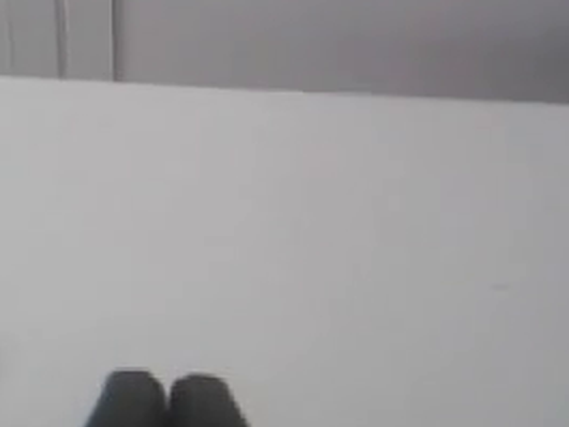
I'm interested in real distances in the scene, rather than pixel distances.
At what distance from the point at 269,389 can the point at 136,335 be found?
0.226 feet

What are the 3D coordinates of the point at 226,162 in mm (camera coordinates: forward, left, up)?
(645, 35, 32)

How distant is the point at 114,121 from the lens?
697 mm

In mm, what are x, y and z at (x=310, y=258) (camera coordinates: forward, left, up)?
(545, -13, -23)

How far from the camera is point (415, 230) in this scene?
0.578m

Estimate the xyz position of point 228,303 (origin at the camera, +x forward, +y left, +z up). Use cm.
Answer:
(50.3, 2.6, -4.3)

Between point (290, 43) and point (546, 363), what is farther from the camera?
point (290, 43)

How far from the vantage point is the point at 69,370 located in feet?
1.476

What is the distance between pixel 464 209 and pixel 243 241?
12.8cm

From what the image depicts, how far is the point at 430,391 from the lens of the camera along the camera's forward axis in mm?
453

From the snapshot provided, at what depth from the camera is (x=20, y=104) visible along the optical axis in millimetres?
719

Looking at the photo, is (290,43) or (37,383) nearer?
(37,383)

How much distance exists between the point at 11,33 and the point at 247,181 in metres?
0.456

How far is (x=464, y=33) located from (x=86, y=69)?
1.153ft

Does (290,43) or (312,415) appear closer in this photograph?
(312,415)

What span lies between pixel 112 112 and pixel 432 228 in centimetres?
24.6

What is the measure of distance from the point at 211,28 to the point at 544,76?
30.6cm

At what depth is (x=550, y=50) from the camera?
3.232 ft

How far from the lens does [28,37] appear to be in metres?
0.982

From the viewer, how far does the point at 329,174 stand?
632mm

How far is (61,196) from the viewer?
0.596m
